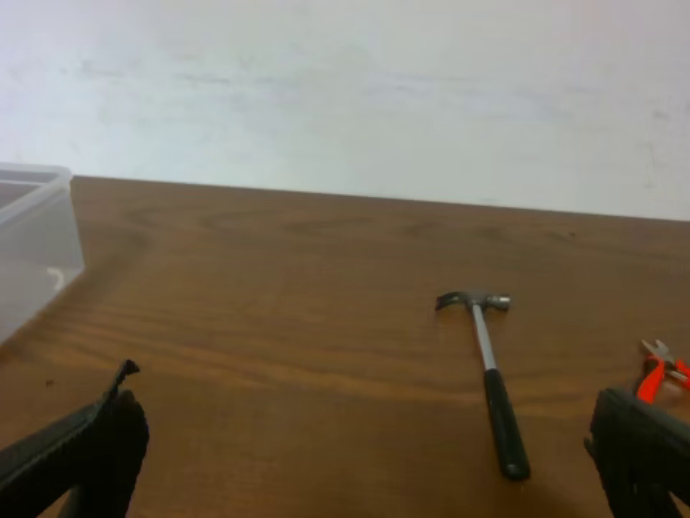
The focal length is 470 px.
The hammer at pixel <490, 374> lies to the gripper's right.
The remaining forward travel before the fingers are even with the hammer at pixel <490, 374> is 0.200 m.
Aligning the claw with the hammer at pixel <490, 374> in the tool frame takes 0.091 m to the right and 0.146 m down.
